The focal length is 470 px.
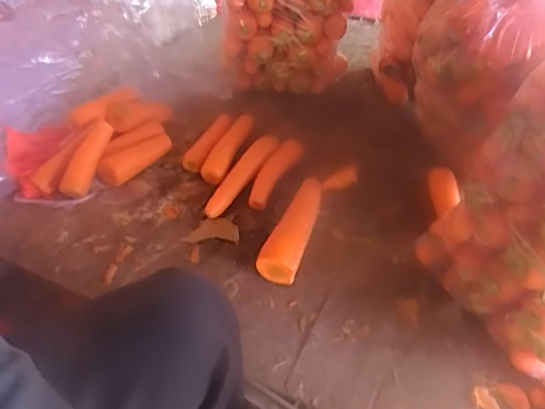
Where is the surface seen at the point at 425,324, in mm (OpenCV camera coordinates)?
(188, 148, 581)

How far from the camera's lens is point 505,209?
1.584ft

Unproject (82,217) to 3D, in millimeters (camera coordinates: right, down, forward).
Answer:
(-288, 20, 720)

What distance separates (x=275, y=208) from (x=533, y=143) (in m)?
0.38

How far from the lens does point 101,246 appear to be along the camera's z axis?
677mm

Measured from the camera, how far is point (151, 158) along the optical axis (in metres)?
0.80

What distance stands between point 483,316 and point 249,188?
1.233 feet

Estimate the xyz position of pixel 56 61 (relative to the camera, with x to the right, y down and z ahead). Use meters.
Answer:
(-0.369, -0.244, 0.810)

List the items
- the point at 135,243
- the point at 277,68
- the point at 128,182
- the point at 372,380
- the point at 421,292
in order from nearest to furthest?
1. the point at 372,380
2. the point at 421,292
3. the point at 135,243
4. the point at 128,182
5. the point at 277,68

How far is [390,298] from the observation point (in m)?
0.61

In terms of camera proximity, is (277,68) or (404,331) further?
(277,68)

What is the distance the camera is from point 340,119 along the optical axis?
0.98 meters

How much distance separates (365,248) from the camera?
2.220ft

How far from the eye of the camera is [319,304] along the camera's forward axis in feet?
1.99

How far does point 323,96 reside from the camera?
97.6 cm

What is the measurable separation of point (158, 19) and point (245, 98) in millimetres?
470

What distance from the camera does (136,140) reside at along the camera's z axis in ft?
2.65

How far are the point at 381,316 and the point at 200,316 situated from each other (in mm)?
261

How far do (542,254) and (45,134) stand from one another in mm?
767

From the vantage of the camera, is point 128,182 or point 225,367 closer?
point 225,367

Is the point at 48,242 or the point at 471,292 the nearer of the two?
the point at 471,292

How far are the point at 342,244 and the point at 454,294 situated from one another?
0.16 m

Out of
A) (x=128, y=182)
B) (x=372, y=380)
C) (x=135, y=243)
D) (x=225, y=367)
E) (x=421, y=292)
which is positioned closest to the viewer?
(x=225, y=367)
